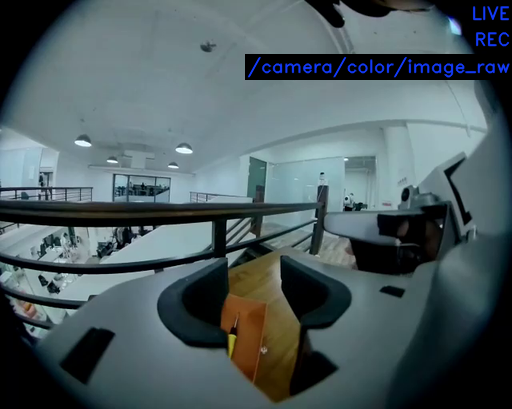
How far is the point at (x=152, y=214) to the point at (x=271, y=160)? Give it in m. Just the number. 4.28
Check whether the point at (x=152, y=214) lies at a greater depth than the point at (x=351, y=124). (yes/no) no
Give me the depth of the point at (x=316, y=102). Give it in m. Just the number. 1.45
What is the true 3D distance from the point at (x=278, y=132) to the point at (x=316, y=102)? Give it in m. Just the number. 0.81
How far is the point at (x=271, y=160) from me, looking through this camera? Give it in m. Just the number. 4.20
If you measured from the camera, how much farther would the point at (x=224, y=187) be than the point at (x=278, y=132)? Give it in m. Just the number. 1.88
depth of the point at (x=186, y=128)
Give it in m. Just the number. 3.23
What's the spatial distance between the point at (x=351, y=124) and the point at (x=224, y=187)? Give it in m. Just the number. 3.57
